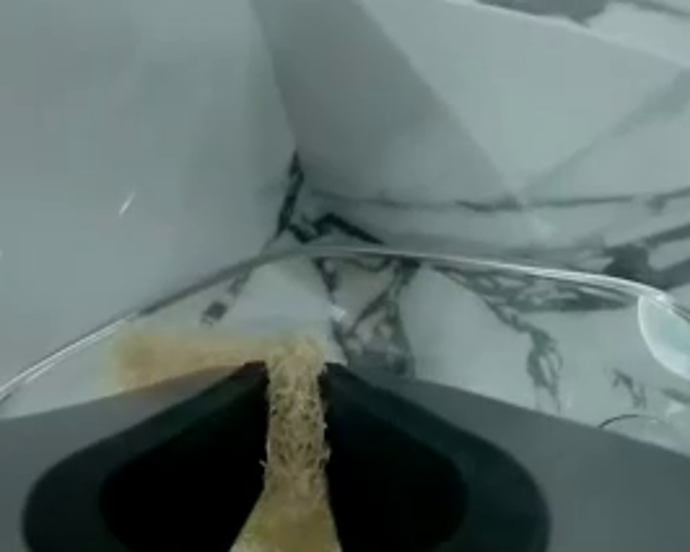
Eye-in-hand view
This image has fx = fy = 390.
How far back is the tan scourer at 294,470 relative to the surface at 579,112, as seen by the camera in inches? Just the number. 1.2
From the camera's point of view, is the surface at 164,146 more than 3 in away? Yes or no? Yes.
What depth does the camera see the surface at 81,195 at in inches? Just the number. 4.1
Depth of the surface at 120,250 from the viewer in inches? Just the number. 5.0
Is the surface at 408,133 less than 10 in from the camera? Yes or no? Yes.
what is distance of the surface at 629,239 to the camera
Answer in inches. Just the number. 4.0
